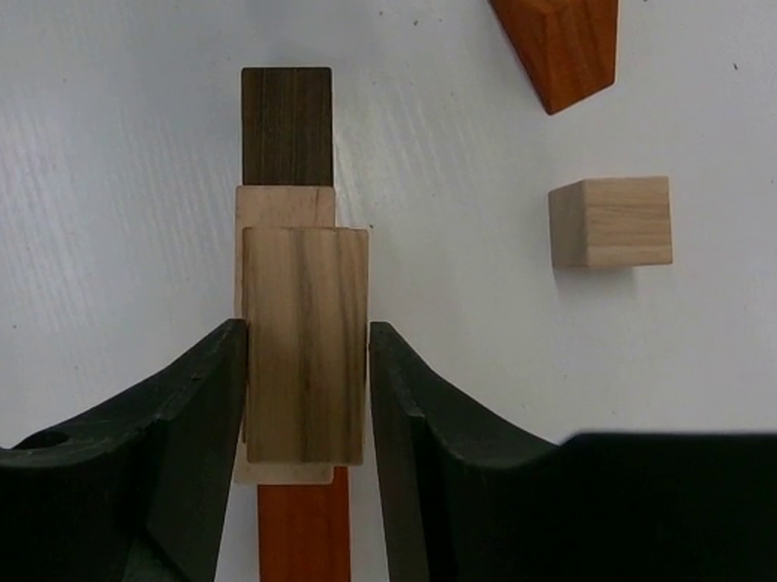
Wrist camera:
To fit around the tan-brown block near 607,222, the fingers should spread 3.9 cm.
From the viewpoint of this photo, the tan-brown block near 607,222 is 19.3 cm away.
